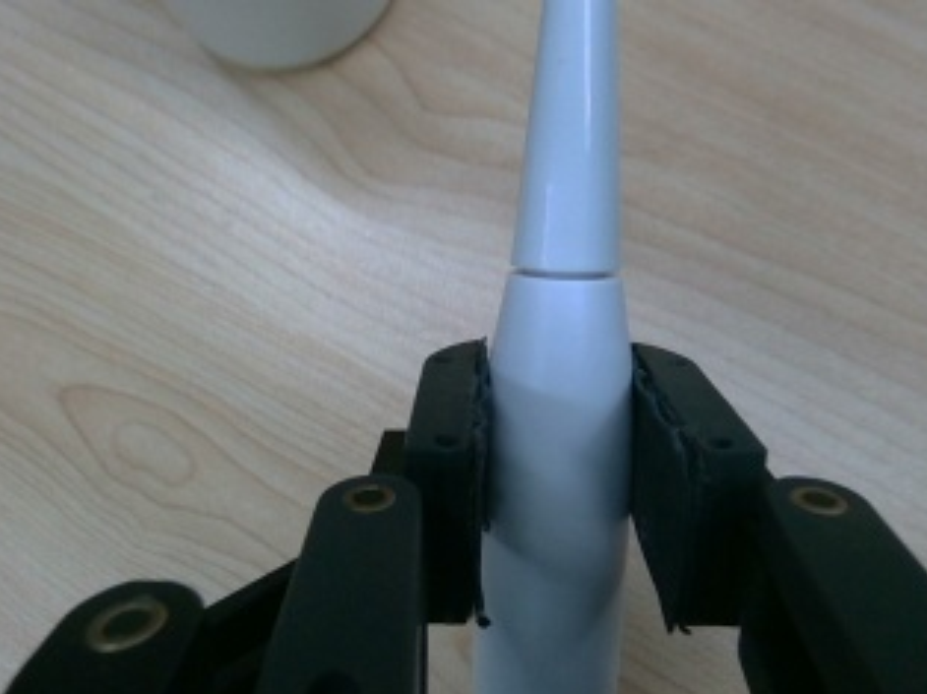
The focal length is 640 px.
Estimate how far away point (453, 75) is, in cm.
18.4
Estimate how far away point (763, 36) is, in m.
0.179
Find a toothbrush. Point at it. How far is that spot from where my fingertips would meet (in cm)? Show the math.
Where the fingertips would meet: at (548, 391), depth ≈ 11.2 cm
Toothbrush: at (553, 541), depth ≈ 9.0 cm
Ahead = object depth − fingertip depth = 9.0 − 11.2 = -2.2 cm
Right of the fingertips ≈ -0.1 cm
Down from the fingertips ≈ 2.0 cm
Straight-line distance = √(ahead² + right² + down²) = √((-2.2)² + (-0.1)² + 2.0²) = 3.0 cm
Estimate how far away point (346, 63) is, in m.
0.187
